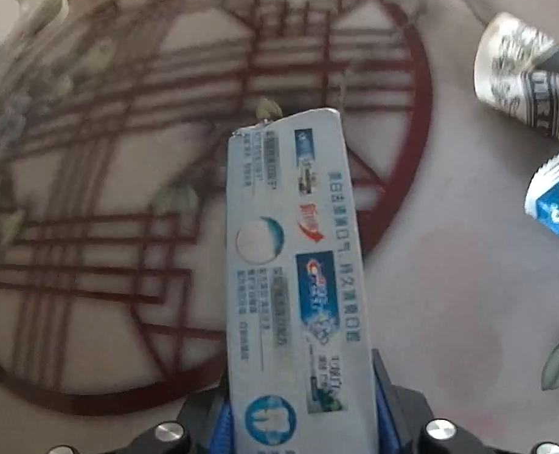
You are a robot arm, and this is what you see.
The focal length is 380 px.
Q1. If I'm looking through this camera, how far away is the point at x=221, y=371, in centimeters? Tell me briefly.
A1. The camera sees the point at x=221, y=371 at a depth of 15.1 centimeters.

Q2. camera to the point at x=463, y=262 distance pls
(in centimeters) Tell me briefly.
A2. Relative to the camera, the point at x=463, y=262 sits at a depth of 14.8 centimeters.

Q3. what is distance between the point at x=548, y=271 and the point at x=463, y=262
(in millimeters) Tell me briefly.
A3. The real-world distance between the point at x=548, y=271 and the point at x=463, y=262 is approximately 43 millimeters.

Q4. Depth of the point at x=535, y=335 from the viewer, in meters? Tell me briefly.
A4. Seen from the camera, the point at x=535, y=335 lies at a depth of 0.127 meters.

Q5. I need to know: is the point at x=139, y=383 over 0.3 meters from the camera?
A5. nope

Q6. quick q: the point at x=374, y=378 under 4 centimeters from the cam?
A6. nope

